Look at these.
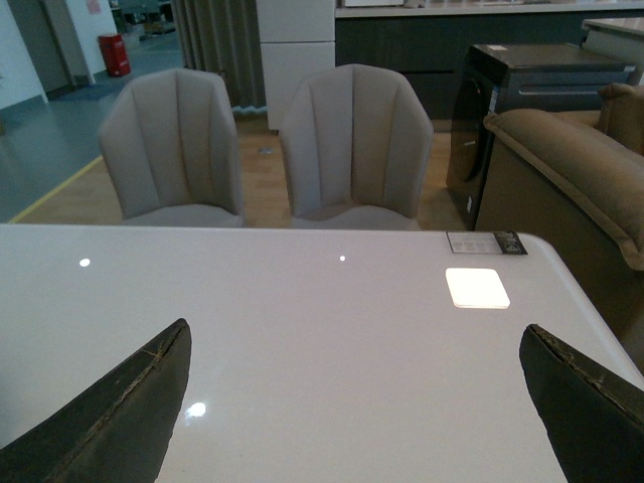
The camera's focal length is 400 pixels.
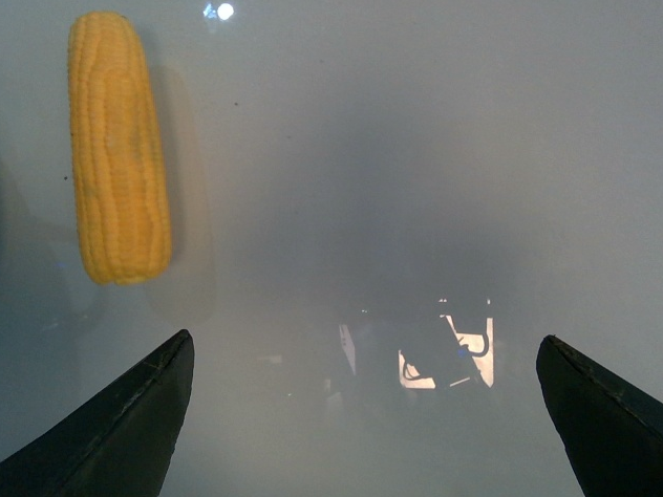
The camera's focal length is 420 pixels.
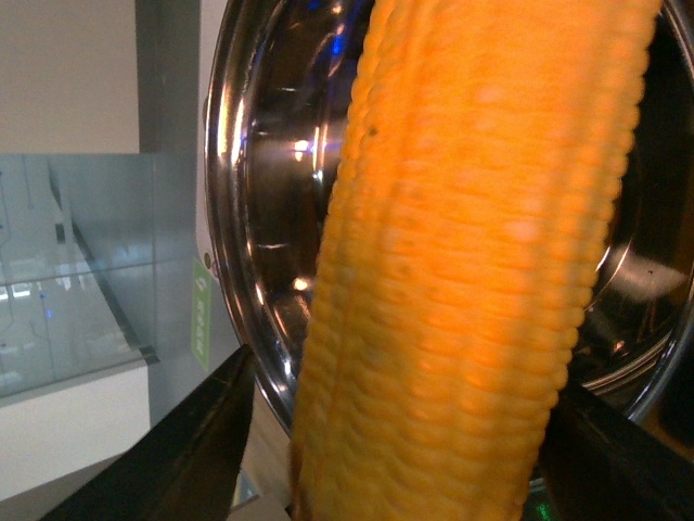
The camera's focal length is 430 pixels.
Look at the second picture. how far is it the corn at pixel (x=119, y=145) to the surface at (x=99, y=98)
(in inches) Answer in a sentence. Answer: The vector from the corn at pixel (x=119, y=145) to the surface at (x=99, y=98) has a length of 1.1 inches.
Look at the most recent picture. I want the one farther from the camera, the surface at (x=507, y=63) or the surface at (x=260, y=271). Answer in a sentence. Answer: Comparing how far the surface at (x=507, y=63) and the surface at (x=260, y=271) are from the camera, the farther is the surface at (x=260, y=271).
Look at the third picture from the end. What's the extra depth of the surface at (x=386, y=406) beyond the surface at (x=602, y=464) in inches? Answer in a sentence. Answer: Relative to the camera, the surface at (x=386, y=406) is deeper than the surface at (x=602, y=464) by 16.2 inches.
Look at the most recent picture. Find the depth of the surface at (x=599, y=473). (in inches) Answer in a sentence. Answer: The surface at (x=599, y=473) lies at roughly 2.8 inches from the camera.
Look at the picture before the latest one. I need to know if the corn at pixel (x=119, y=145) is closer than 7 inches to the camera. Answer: No
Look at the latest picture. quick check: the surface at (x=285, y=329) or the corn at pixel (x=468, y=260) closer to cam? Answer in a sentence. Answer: Looking at the surface at (x=285, y=329) and the corn at pixel (x=468, y=260), the camera sits closer to the corn at pixel (x=468, y=260).
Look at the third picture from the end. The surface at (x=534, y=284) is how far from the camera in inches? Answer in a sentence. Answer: The camera's distance to the surface at (x=534, y=284) comes out to 26.9 inches.
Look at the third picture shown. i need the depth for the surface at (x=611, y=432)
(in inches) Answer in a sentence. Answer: The camera is separated from the surface at (x=611, y=432) by 2.8 inches.
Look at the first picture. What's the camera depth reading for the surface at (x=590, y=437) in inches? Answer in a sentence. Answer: The camera sees the surface at (x=590, y=437) at a depth of 3.0 inches.
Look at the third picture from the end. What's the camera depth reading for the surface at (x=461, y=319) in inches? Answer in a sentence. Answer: The depth of the surface at (x=461, y=319) is 24.1 inches.
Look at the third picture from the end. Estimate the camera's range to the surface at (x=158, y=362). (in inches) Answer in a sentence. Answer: The distance between the lens and the surface at (x=158, y=362) is 3.2 inches.
